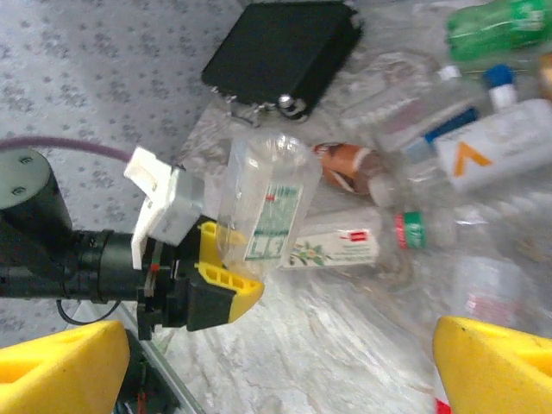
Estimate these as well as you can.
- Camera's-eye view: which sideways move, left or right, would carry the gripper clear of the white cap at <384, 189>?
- left
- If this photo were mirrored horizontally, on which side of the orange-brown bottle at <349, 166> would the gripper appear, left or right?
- right
